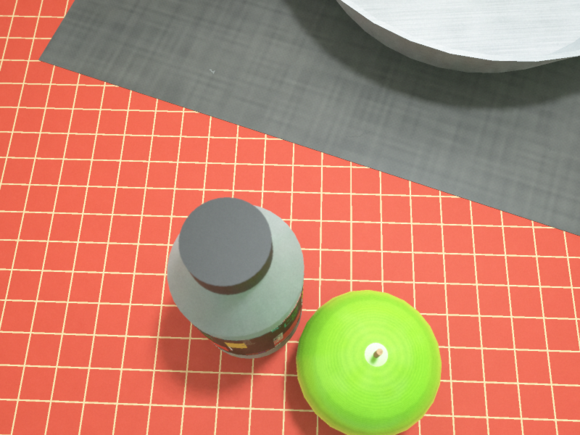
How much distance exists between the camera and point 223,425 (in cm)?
26.5

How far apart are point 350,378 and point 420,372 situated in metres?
0.03

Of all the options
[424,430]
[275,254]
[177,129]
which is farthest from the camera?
[177,129]

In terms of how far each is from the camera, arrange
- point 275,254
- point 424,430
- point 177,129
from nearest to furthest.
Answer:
1. point 275,254
2. point 424,430
3. point 177,129

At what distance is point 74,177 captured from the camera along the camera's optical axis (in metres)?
0.31

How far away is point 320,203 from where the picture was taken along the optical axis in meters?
0.30

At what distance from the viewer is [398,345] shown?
22.2 centimetres

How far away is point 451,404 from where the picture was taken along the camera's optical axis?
26.8cm

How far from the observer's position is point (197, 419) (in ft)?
0.88

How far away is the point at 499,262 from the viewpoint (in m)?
0.29

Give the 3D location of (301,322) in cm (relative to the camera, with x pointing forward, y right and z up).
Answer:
(28.2, 0.6, -5.2)

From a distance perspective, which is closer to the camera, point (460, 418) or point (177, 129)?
point (460, 418)

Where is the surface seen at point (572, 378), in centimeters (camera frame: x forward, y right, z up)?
(27.1, 13.5, -7.7)

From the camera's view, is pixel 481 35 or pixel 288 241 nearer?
pixel 288 241

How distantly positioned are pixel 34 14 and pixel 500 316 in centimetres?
32.0

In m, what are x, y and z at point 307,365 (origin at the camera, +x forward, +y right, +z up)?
(0.231, 0.007, -0.060)

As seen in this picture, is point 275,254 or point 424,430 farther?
point 424,430

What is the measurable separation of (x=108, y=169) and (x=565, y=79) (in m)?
0.26

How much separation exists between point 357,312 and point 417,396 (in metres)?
0.04

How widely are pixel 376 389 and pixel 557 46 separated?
0.23 m

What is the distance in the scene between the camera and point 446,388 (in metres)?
0.27

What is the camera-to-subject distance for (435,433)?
0.26 metres

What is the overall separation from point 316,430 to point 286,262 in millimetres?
104
